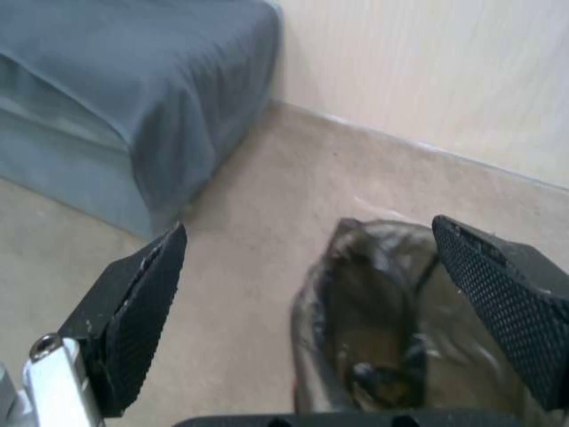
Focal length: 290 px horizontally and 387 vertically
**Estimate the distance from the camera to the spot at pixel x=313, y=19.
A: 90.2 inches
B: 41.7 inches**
B

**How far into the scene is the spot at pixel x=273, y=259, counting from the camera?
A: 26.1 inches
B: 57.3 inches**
A

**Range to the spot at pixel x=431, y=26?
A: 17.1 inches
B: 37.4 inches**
B

